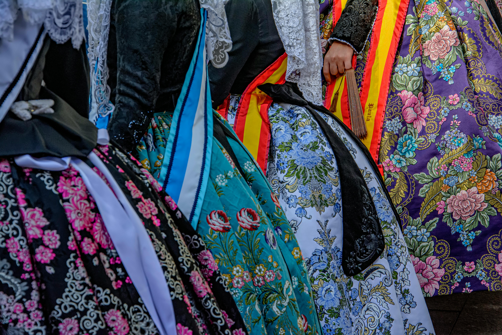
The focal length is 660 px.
How far is it from the red and yellow striped sash at pixel <258, 112> over to the surface at <348, 170>?
=> 28 cm.
How far does the camera sit from the surface at <348, 170>?
=> 168 cm.
Please tell me whether the striped blue and white sash at pixel <190, 136> or the red and yellow striped sash at pixel <258, 112> is farther from the camera.
=> The red and yellow striped sash.
